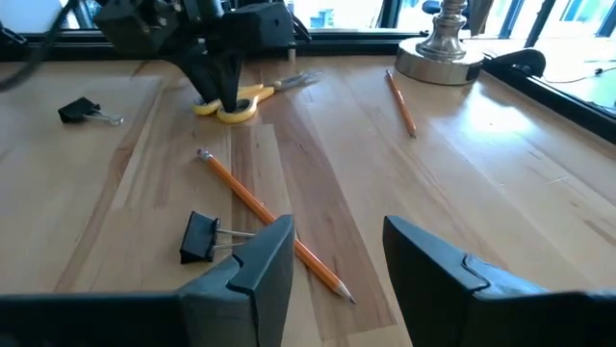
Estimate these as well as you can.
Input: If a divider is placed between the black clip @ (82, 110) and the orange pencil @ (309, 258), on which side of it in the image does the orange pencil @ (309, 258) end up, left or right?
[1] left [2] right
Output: [2] right
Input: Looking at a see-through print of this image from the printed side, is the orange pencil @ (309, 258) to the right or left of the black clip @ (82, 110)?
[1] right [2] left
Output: [1] right
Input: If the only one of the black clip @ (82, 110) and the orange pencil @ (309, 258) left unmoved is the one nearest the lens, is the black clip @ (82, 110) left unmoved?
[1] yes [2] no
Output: [2] no
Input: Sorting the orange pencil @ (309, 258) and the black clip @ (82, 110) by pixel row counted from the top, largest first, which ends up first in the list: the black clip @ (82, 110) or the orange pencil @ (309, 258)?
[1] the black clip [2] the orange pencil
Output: [2] the orange pencil
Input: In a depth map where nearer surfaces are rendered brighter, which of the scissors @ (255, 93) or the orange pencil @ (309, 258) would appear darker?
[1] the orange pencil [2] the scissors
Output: [2] the scissors
